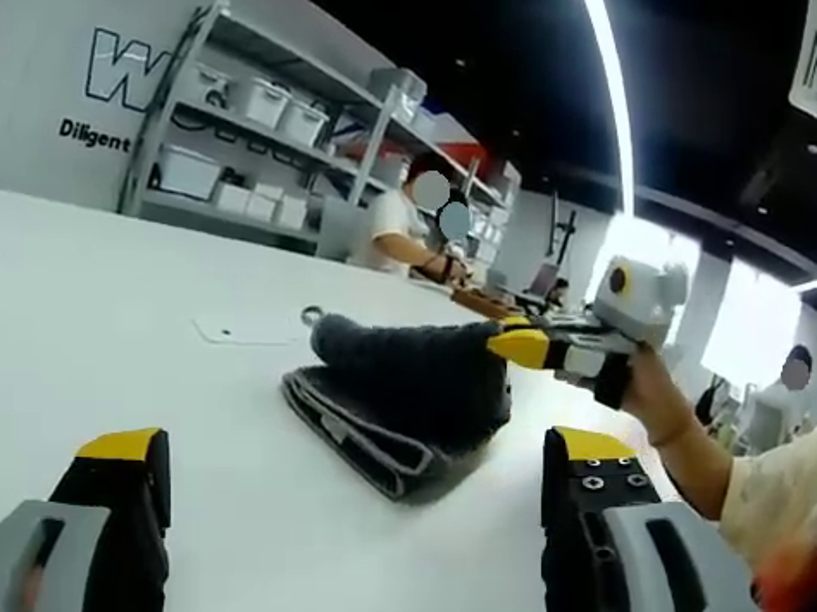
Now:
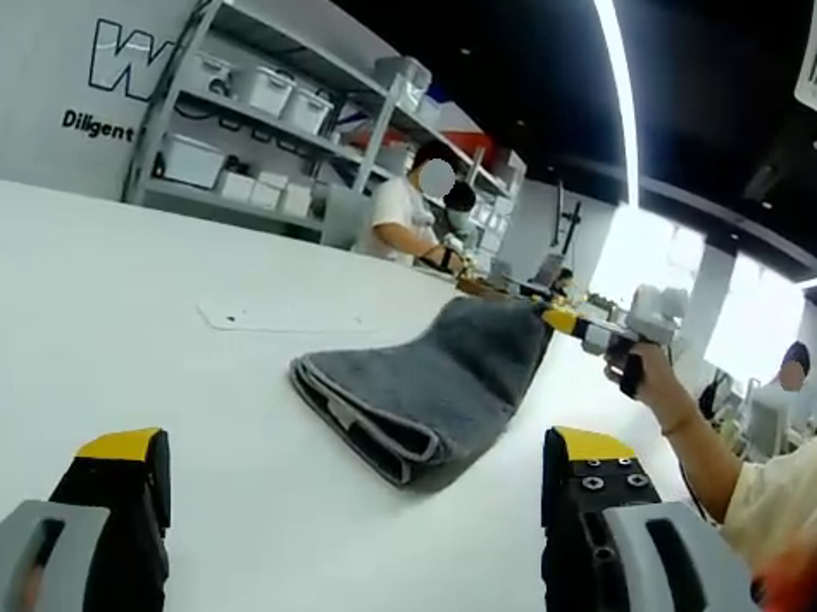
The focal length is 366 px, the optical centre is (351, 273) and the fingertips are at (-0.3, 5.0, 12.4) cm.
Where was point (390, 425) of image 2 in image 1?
[383, 439]
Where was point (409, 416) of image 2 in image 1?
[401, 430]
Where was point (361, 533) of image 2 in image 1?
[356, 543]
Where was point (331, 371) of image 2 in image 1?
[324, 386]
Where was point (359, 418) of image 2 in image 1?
[351, 432]
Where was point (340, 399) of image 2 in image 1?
[333, 413]
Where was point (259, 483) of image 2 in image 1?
[253, 493]
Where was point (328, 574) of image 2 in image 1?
[323, 583]
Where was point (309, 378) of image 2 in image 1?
[302, 393]
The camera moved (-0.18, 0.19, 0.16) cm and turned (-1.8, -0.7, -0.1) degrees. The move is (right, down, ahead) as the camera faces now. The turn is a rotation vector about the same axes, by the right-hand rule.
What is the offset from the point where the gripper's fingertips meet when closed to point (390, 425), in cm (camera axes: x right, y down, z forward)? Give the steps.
Same point in image 1: (383, 439)
Lens distortion: small
Corrected for the turn = (383, 439) rotated by (1.8, 0.7, 0.1) degrees = (387, 426)
Disparity in x = 387 - 390 = -3 px, too small to triangulate
Estimated depth ≈ 24.6 cm
Right of the camera ≈ 2.8 cm
Down from the camera ≈ 10.9 cm
Offset = (right, down, depth) - fingertips = (2.8, 10.9, 24.6) - (-0.3, 5.0, 12.4) = (3.1, 5.9, 12.2) cm
Between the fingers? no
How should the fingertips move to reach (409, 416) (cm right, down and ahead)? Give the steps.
Same point in image 1: (401, 430)
Lens distortion: small
Corrected for the turn = (401, 430) rotated by (1.8, 0.7, 0.1) degrees = (405, 417)
Disparity in x = 405 - 409 = -4 px, too small to triangulate
Estimated depth ≈ 27.5 cm
Right of the camera ≈ 4.6 cm
Down from the camera ≈ 11.4 cm
Offset = (right, down, depth) - fingertips = (4.6, 11.4, 27.5) - (-0.3, 5.0, 12.4) = (4.9, 6.4, 15.1) cm
Between the fingers? no
